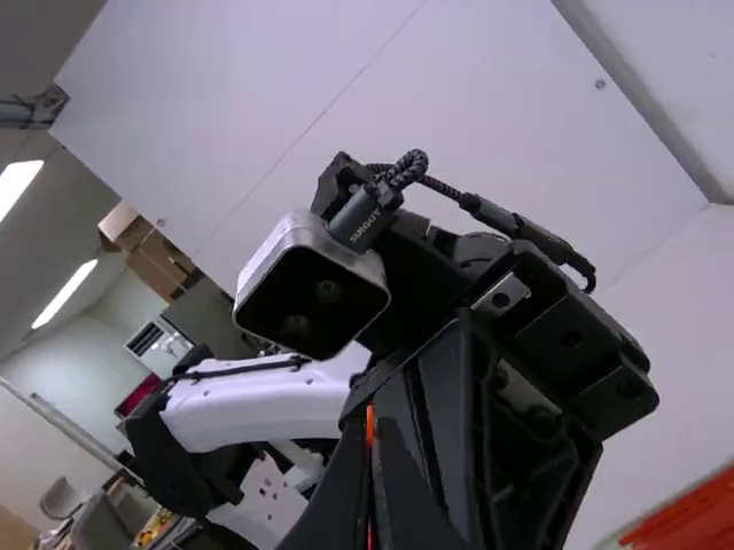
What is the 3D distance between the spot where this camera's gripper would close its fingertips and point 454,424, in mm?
39

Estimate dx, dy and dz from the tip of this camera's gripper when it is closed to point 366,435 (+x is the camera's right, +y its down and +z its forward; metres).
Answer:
(-0.001, -0.005, -0.009)

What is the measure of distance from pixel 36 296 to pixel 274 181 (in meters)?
4.044

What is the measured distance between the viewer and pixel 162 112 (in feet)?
2.591

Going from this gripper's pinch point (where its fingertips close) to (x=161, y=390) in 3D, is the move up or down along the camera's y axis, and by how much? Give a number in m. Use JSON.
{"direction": "down", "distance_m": 0.056}

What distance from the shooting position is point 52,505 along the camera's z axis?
2026mm

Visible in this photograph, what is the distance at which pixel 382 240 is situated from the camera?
163mm

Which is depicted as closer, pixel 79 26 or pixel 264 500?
pixel 264 500

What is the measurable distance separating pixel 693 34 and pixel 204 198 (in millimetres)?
790

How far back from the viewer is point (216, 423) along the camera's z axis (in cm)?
34.2

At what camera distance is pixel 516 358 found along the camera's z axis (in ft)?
0.503

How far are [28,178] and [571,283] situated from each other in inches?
118.31

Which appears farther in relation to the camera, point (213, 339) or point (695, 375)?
point (213, 339)

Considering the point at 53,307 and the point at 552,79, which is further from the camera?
the point at 53,307

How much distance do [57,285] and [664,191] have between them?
4.691 m

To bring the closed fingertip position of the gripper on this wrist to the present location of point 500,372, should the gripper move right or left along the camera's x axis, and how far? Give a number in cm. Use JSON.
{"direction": "right", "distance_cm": 4.1}

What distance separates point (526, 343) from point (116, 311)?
5.715 metres

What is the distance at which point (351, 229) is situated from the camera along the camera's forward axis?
0.482 feet

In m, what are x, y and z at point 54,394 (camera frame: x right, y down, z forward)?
(-2.895, 1.055, 4.102)

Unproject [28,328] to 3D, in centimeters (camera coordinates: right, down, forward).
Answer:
(-315.6, 44.5, 412.5)

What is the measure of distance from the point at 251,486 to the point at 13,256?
352.0 centimetres

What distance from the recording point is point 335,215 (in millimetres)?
150

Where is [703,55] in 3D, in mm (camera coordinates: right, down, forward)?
(448, -301, 596)

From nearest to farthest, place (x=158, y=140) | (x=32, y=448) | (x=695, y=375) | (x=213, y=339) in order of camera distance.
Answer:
(x=695, y=375), (x=158, y=140), (x=213, y=339), (x=32, y=448)

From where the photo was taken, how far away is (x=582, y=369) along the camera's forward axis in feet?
0.509

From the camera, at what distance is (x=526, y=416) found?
148mm

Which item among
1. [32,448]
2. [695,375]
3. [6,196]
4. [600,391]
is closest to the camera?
[600,391]
